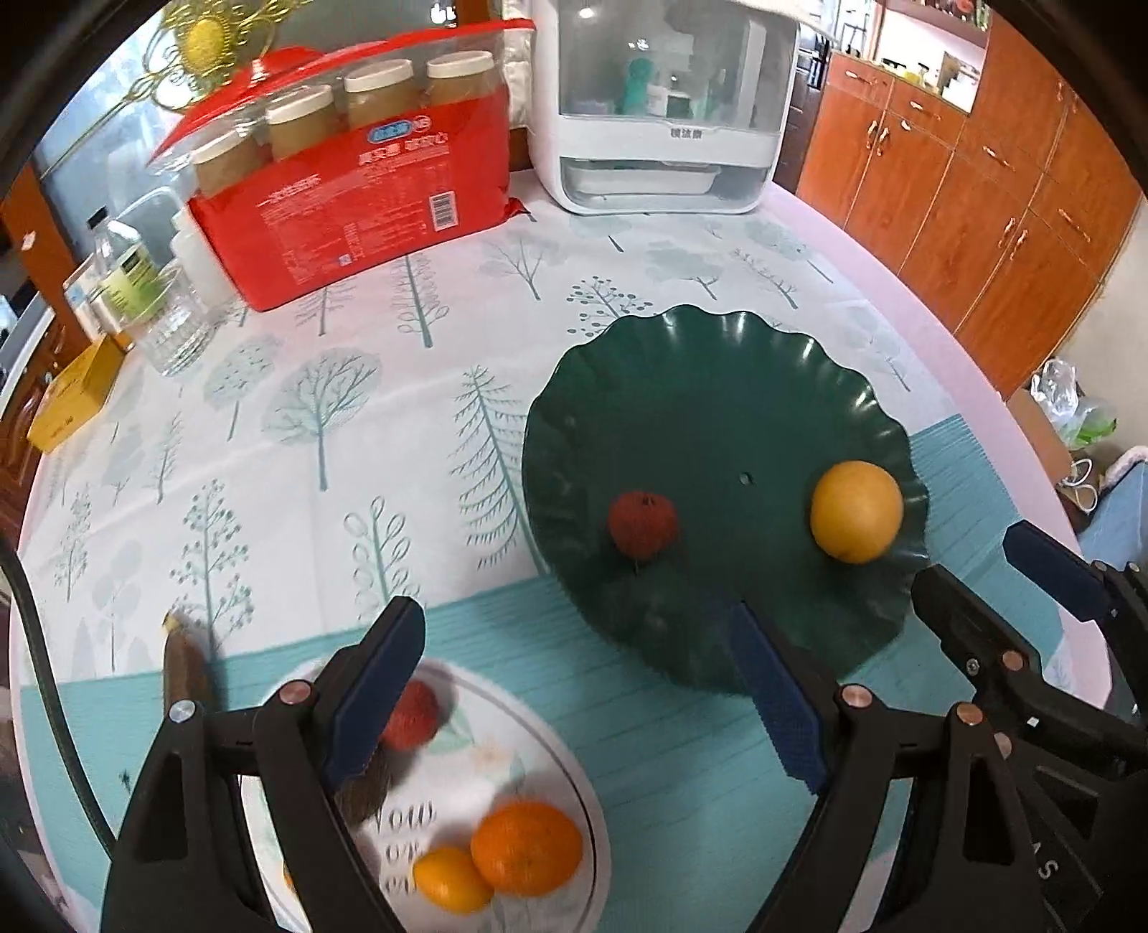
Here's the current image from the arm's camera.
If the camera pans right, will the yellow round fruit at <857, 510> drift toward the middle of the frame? yes
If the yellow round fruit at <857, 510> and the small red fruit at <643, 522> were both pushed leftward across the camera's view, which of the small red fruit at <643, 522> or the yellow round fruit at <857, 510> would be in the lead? the small red fruit
